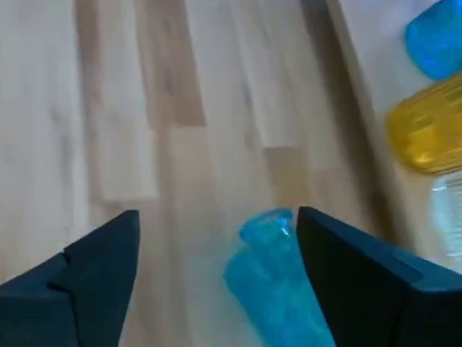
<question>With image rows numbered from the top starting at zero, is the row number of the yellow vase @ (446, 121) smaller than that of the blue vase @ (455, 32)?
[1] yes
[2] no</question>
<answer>2</answer>
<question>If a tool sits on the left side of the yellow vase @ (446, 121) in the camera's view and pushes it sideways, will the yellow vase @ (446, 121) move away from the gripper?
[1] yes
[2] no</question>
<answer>1</answer>
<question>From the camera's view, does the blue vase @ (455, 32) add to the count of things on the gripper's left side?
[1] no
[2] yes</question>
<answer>1</answer>
